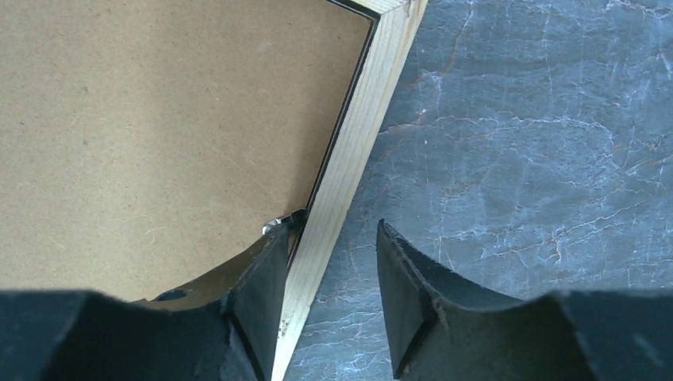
1. What distance is the board located at 171,98 from the robot's fingertips?
Options: 83 mm | 57 mm
83 mm
